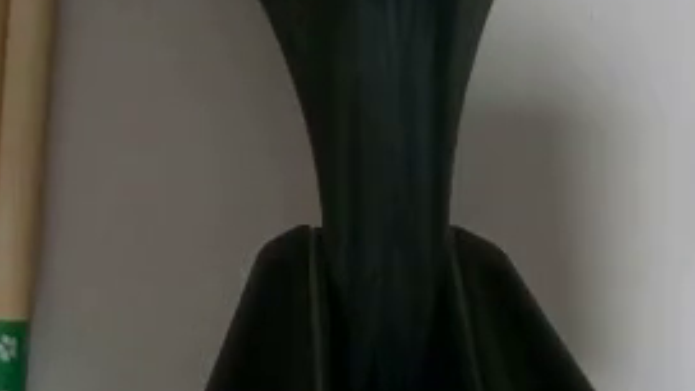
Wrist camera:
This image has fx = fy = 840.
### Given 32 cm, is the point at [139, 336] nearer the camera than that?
yes

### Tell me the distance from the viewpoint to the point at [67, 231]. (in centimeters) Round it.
roughly 17 cm

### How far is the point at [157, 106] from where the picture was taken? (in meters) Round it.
roughly 0.17 m

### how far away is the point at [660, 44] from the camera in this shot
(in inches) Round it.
roughly 7 in

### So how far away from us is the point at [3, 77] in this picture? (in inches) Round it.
roughly 6 in

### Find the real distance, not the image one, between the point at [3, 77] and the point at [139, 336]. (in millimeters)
roughly 58 mm

